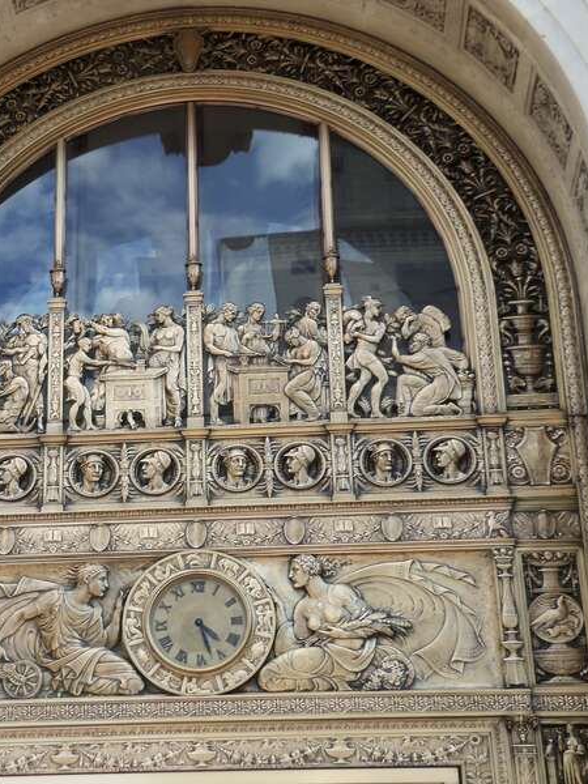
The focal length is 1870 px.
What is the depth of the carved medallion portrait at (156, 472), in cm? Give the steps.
Edges: (132, 472), (179, 472)
Physical span ≈ 28.6 cm
Span in pixels = 179 - 132 = 47 px
Distance = focal length × physical span / span in pixels = 1870 × 28.6 / 47 = 1137.9 cm
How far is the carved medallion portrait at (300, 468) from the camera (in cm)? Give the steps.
Edges: (275, 464), (324, 464)
Physical span ≈ 29.4 cm
Span in pixels = 324 - 275 = 49 px
Distance = focal length × physical span / span in pixels = 1870 × 29.4 / 49 = 1122.0 cm
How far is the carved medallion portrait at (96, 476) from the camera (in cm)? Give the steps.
Edges: (70, 473), (117, 473)
Physical span ≈ 32.0 cm
Span in pixels = 117 - 70 = 47 px
Distance = focal length × physical span / span in pixels = 1870 × 32.0 / 47 = 1273.2 cm
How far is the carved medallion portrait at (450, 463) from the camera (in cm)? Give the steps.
Edges: (425, 460), (475, 460)
Physical span ≈ 33.5 cm
Span in pixels = 475 - 425 = 50 px
Distance = focal length × physical span / span in pixels = 1870 × 33.5 / 50 = 1252.9 cm
